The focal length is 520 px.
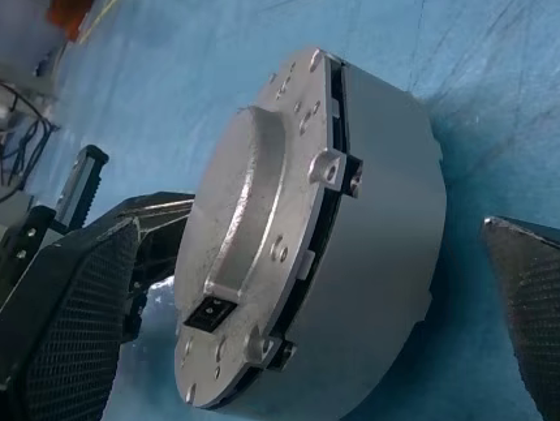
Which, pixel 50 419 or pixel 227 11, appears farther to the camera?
pixel 227 11

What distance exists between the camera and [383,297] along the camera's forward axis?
0.10 meters

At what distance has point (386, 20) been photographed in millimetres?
176

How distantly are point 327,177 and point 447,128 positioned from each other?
5.8 cm

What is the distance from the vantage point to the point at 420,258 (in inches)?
4.01

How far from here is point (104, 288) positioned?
0.271 ft

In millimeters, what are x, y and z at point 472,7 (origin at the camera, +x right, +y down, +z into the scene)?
(54, -57, 144)

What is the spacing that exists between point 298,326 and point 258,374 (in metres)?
0.01

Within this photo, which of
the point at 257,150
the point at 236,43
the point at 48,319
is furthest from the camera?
the point at 236,43

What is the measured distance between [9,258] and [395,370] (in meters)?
0.15

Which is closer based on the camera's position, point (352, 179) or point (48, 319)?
point (48, 319)

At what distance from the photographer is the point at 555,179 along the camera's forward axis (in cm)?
11.2

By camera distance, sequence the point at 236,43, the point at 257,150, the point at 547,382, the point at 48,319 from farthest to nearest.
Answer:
1. the point at 236,43
2. the point at 257,150
3. the point at 547,382
4. the point at 48,319

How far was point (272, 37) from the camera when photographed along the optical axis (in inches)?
9.65

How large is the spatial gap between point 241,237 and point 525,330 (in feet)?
0.18

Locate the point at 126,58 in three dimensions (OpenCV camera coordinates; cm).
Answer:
(-15.5, -15.5, 50.6)

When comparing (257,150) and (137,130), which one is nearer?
(257,150)

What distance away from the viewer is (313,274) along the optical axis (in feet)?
0.31

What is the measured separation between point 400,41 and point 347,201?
93mm

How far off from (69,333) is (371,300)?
0.180 feet

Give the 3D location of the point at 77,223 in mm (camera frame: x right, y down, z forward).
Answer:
(-88, 6, 220)

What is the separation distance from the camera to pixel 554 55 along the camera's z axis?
0.393ft

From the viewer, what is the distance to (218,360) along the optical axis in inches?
4.31
